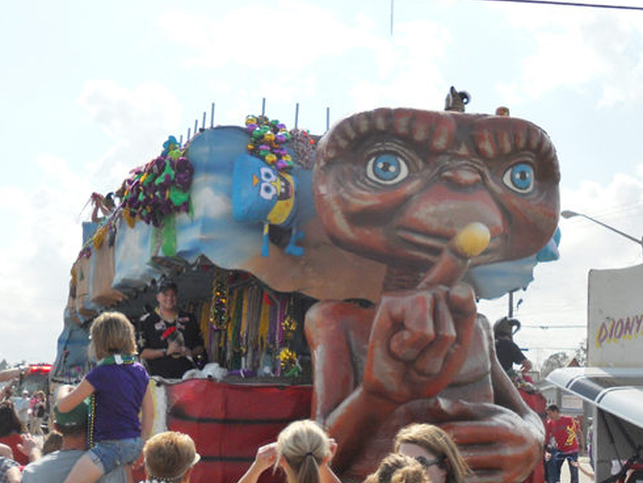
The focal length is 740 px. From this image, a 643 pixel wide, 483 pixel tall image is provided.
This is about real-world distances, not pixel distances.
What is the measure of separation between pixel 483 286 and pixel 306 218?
67.7 inches

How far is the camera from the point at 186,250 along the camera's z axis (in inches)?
236

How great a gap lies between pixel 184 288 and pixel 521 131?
4016mm

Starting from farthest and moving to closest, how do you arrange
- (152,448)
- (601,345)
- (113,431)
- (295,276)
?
(295,276) > (601,345) > (113,431) > (152,448)

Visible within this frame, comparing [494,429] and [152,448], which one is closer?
[152,448]

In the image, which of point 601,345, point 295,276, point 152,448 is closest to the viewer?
point 152,448

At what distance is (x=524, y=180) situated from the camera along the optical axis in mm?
5464

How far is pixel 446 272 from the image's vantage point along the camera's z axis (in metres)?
4.78

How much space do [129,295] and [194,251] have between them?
295cm

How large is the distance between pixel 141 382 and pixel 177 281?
11.6 ft

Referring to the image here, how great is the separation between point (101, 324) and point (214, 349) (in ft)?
10.9

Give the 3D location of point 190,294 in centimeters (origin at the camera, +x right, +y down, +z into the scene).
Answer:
(-140, 58, 818)

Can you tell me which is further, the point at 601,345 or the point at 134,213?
the point at 134,213

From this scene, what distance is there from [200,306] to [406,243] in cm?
384

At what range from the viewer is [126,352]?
401 cm

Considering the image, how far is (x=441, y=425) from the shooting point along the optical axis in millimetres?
4935

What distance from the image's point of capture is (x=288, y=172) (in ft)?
19.6

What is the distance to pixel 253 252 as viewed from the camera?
587 cm

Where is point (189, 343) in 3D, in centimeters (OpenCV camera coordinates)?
(-121, 95, 696)

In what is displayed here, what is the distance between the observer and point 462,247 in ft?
15.7

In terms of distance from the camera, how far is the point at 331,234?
542 cm

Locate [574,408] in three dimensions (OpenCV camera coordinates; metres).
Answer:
(5.27, 3.49, 14.87)

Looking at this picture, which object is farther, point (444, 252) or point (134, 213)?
point (134, 213)
